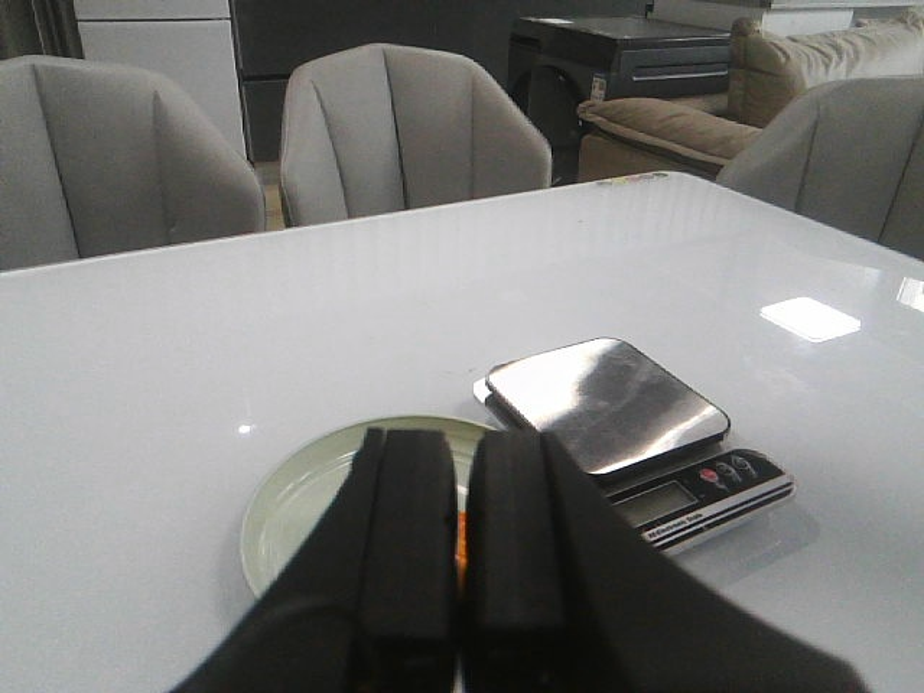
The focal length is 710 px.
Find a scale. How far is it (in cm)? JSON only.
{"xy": [633, 425], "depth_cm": 49.5}
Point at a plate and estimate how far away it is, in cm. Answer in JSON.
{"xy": [293, 497], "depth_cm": 45.5}
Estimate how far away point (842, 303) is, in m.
0.752
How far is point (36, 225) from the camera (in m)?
1.009
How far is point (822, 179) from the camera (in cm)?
110.6
